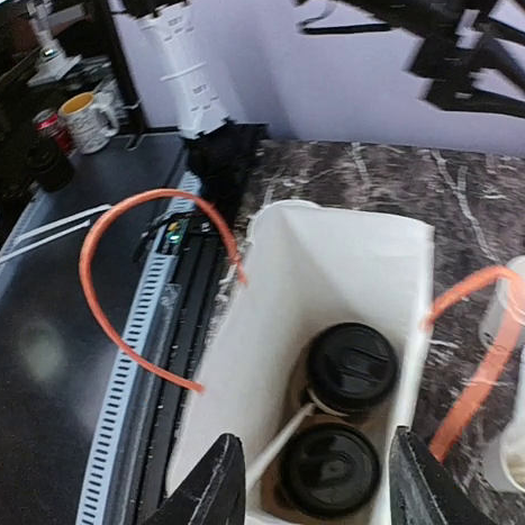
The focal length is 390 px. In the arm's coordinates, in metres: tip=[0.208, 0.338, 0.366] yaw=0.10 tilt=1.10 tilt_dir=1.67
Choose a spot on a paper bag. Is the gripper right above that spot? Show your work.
Paper bag: pixel (344, 250)
Where the gripper would land: (317, 489)
Error right in the image: about 0.021 m
Error up in the image: about 0.165 m
Image right, in the arm's axes = (cos(yaw), sin(yaw)) = (cos(0.10), sin(0.10)) = (0.995, 0.100)
Image up, in the arm's axes = (-sin(yaw), cos(yaw)) = (-0.100, 0.995)
Move = error right * image right + error up * image up = 0.021 * (0.995, 0.100) + 0.165 * (-0.100, 0.995) = (0.004, 0.166) m
New position = tip + move = (0.208, 0.338) + (0.004, 0.166) = (0.212, 0.504) m
Length of the move = sqrt(0.004^2 + 0.166^2) = 0.166 m
Lined up (within 0.02 m)? 0.166 >= 0.02, so no
